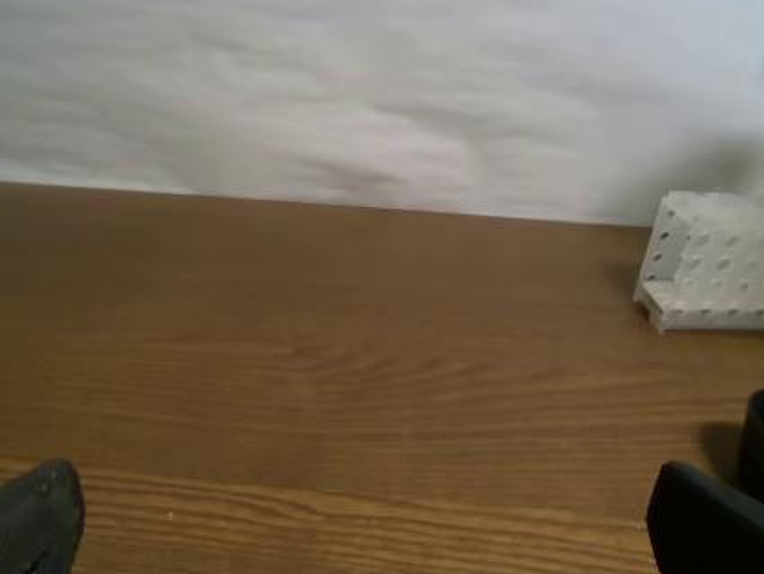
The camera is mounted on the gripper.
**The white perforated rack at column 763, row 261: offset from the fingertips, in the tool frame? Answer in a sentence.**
It's 10.7 inches right, 4.0 inches down and 13.1 inches forward in the gripper's frame.

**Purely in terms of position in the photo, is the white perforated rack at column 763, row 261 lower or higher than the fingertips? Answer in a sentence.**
In the photo, the white perforated rack at column 763, row 261 appears higher than the fingertips.

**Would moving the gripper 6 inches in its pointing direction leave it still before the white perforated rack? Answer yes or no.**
Yes.

